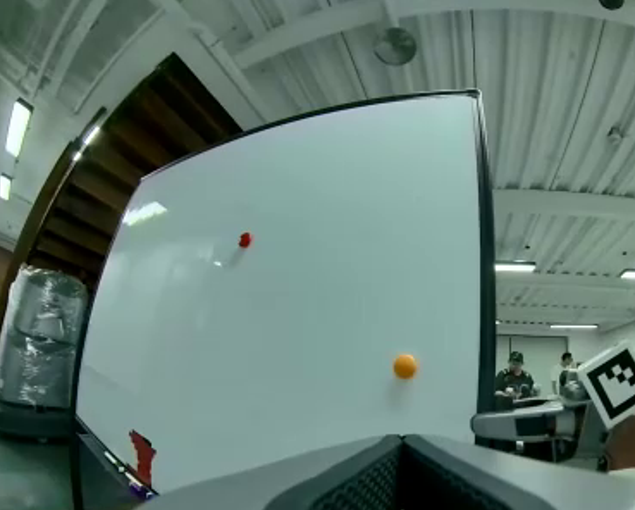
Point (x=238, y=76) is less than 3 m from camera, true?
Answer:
yes
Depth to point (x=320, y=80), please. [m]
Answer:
That's 1.628 m.
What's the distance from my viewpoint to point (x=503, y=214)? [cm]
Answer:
About 215.2 cm.
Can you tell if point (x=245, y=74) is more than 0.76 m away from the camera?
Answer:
yes
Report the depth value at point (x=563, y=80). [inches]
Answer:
Looks like 39.0 in.
